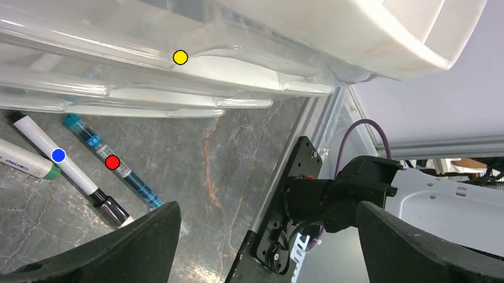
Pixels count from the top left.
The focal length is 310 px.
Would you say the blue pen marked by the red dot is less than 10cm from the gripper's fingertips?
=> No.
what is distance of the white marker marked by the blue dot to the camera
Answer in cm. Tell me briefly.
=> Close to 21.4cm.
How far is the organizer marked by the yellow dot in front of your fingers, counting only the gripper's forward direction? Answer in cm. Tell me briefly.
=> I'd say 4.3cm.
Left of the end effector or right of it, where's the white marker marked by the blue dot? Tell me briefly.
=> Left, that's it.
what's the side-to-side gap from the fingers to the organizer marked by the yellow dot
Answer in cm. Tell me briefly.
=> Just about 3.8cm left.
